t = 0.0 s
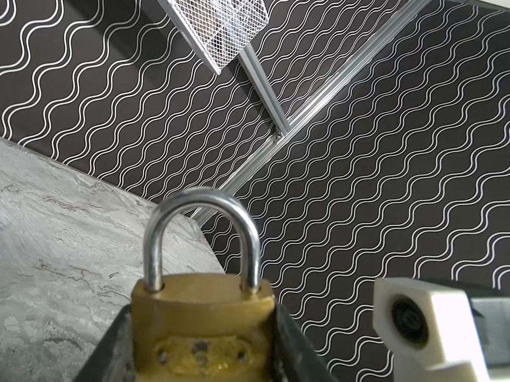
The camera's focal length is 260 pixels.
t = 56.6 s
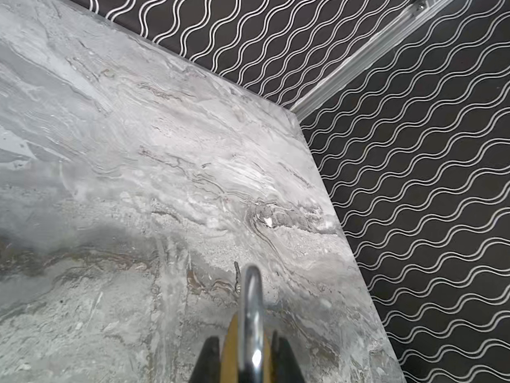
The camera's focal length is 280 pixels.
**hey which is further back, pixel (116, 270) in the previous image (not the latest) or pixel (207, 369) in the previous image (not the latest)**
pixel (116, 270) in the previous image (not the latest)

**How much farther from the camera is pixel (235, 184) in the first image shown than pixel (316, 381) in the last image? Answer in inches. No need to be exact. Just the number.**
18

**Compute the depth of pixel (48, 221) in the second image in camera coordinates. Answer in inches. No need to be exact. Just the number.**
10

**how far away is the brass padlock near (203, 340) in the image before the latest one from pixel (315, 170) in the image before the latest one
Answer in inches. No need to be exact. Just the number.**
29

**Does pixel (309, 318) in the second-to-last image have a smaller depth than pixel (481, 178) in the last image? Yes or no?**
No

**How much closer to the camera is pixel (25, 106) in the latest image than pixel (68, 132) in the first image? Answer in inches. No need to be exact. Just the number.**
6

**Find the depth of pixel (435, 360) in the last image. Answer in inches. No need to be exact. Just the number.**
24

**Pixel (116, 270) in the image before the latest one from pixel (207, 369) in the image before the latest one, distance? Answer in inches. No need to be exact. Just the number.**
14

